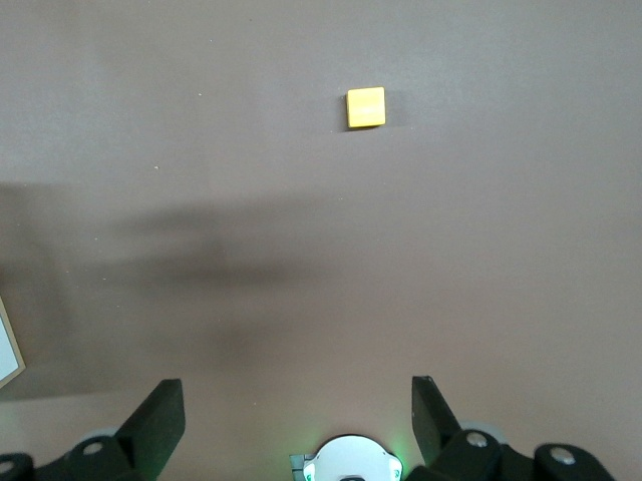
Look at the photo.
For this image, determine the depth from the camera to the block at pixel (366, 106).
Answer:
The camera is 55cm from the block at pixel (366, 106).
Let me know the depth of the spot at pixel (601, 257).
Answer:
I'd estimate 62cm.
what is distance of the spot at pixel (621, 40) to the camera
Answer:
That's 54cm.
